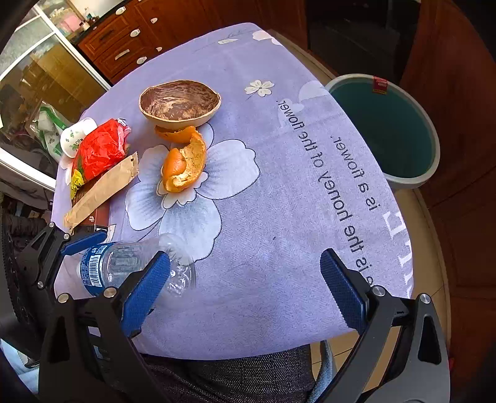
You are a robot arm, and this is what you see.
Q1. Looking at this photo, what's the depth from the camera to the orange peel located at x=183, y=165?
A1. 17.8 centimetres

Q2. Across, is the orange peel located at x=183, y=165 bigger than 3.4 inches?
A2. No

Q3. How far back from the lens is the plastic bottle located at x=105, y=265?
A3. 12.6 centimetres

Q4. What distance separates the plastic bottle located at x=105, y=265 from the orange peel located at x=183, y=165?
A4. 12.1 centimetres

